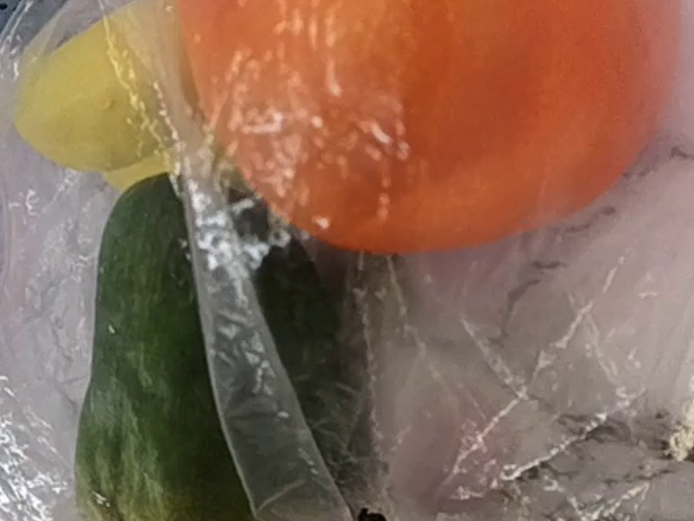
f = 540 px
Which sits in front relative to the camera, the spot at (x=417, y=421) or the spot at (x=617, y=491)? Tell me briefly.
The spot at (x=617, y=491) is the nearer one.
Which sits in front relative to the camera, the spot at (x=380, y=376) or the spot at (x=663, y=495)? Tell me briefly.
The spot at (x=663, y=495) is the nearer one.
How far does the spot at (x=611, y=249) lie from the point of view of this shot? Tell me briefly.
Its depth is about 88 millimetres.
